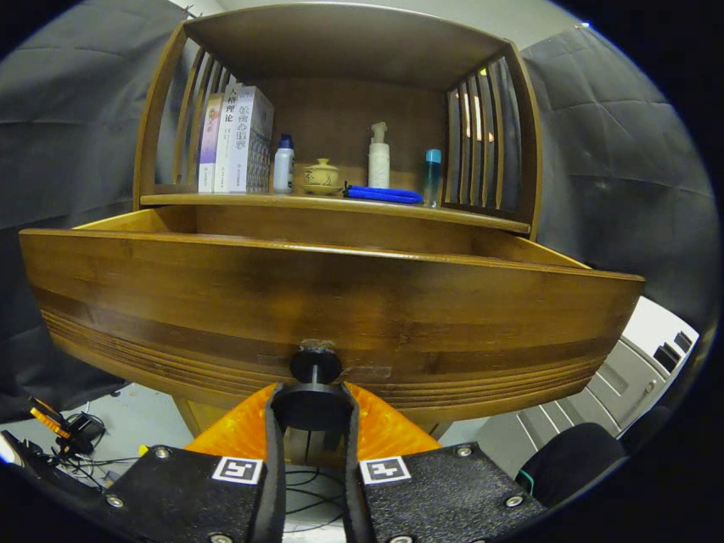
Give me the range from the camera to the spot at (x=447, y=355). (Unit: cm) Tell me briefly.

15.1 cm.

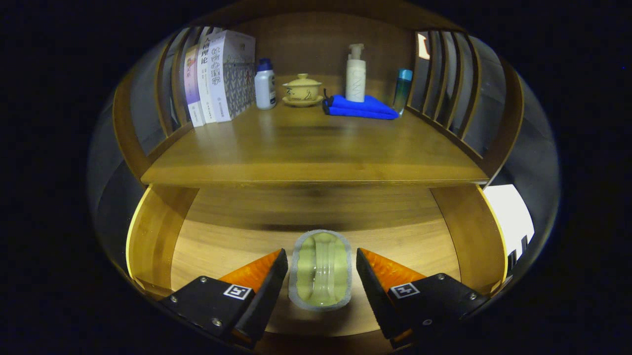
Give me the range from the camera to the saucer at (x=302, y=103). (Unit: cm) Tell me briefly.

29.3 cm.

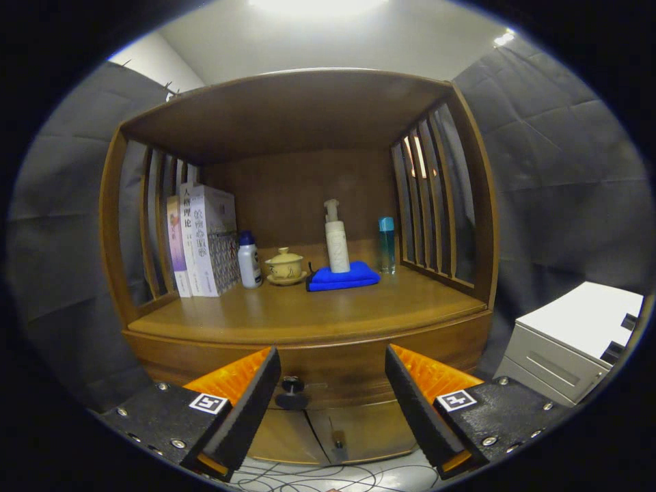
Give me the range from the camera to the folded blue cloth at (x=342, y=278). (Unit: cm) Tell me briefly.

42.5 cm.

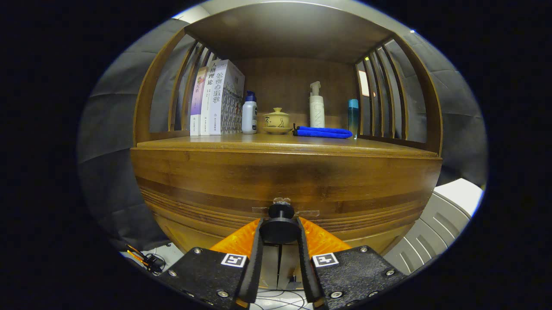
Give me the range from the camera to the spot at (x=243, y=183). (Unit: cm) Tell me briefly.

14.8 cm.

